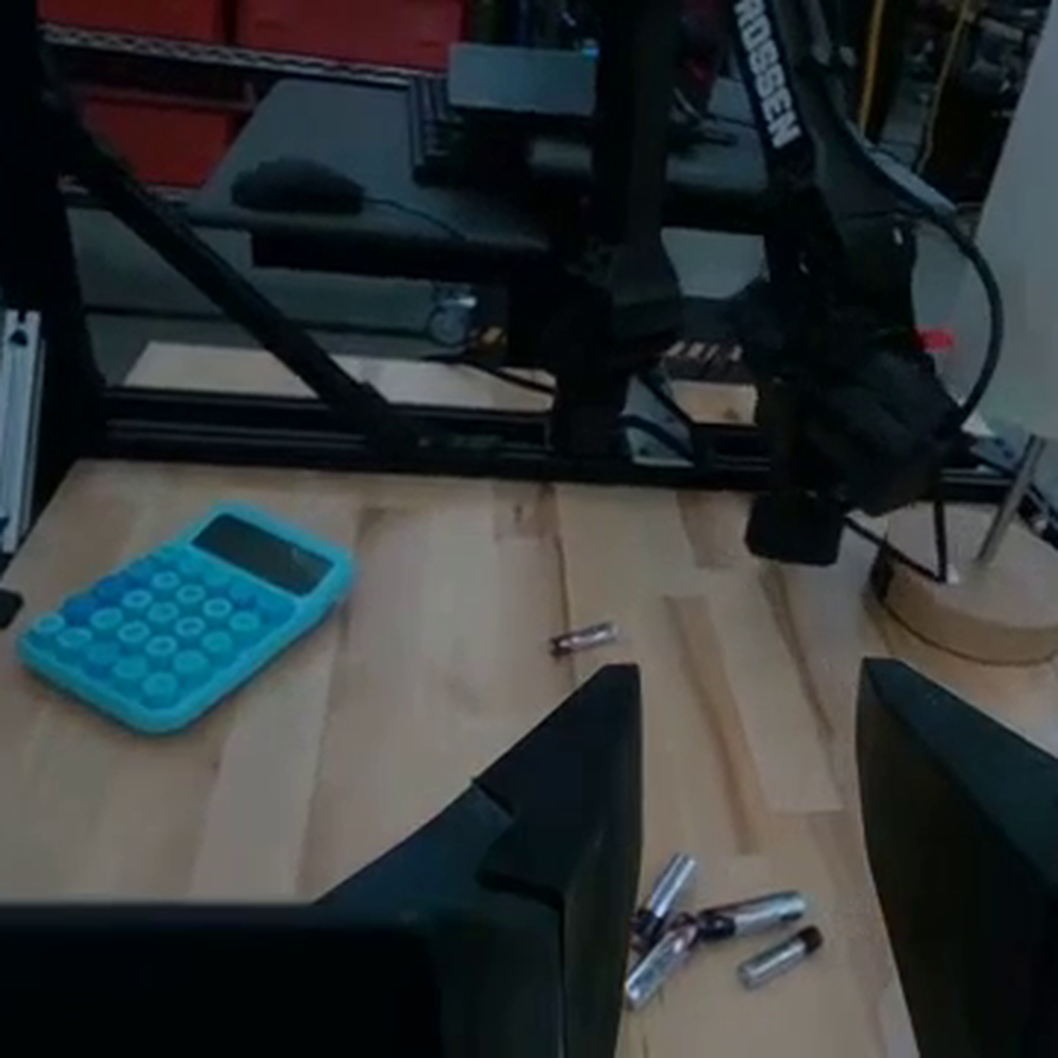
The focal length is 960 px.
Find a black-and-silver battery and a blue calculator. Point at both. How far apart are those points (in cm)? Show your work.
Black-and-silver battery: at (736, 921), depth ≈ 43.5 cm
Blue calculator: at (168, 633), depth ≈ 50.7 cm
Difference across the image ≈ 31.9 cm
Depth difference = 50.7 − 43.5 = 7.2 cm
Distance = √(difference across the image² + depth difference²) = √(31.9² + 7.2²) = 32.7 cm
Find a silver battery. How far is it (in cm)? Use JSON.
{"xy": [783, 956], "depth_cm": 42.7}
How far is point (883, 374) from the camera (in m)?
0.51
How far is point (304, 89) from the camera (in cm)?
131.0
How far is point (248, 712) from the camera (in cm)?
50.2
